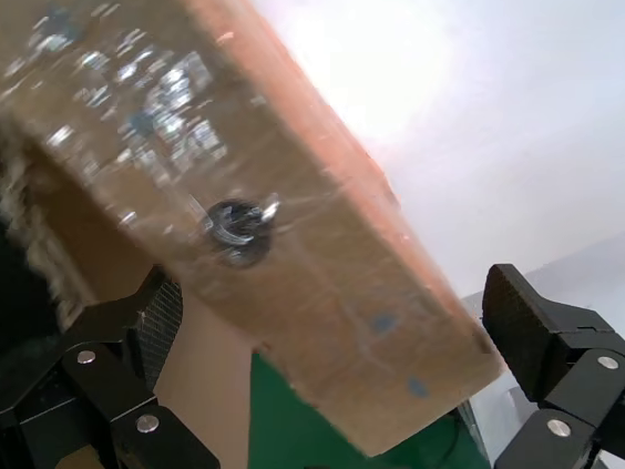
The camera sees the surface at column 462, row 95 at a depth of 370 mm.
In this image, the depth of the box @ column 276, row 236 is roughly 129 mm.
The camera is separated from the surface at column 318, row 18 by 336 mm.
Of the two, the surface at column 405, row 269 and the surface at column 420, row 49, the one nearest the camera is the surface at column 405, row 269.
Along the camera's viewing axis, the surface at column 368, row 106 is 367 mm out.
In this image, the depth of the surface at column 426, row 133 is roughly 381 mm.
The surface at column 606, row 106 has a depth from the camera of 384 mm.
